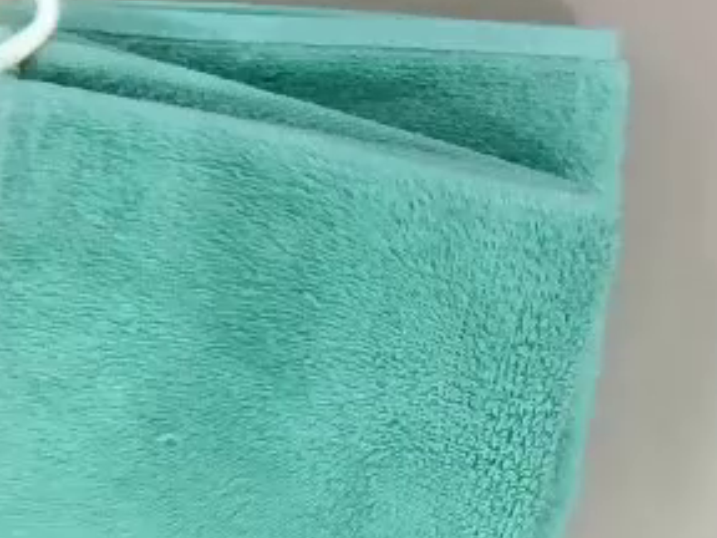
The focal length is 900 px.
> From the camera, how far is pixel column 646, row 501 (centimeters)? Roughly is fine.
27cm.
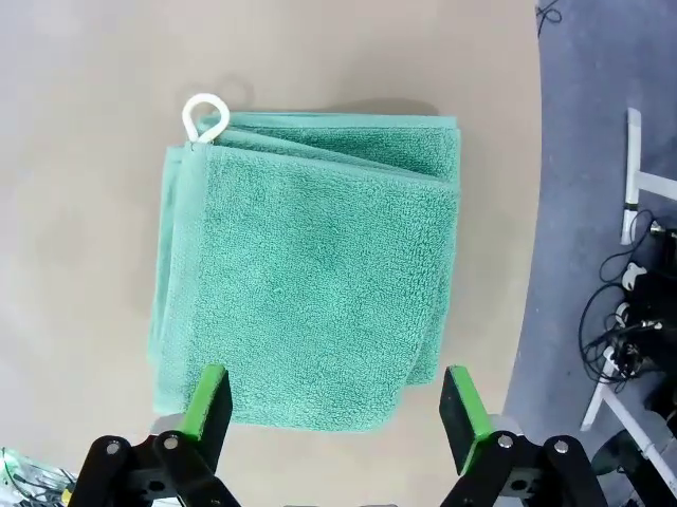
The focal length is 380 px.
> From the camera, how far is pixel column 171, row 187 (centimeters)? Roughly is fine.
22cm.
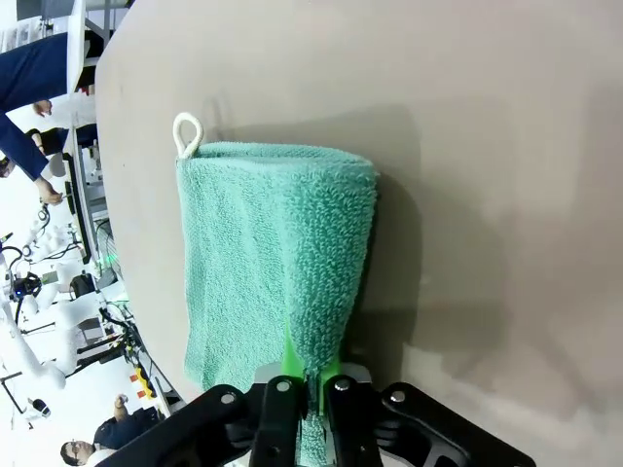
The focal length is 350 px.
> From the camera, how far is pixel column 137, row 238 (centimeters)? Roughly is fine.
47cm.
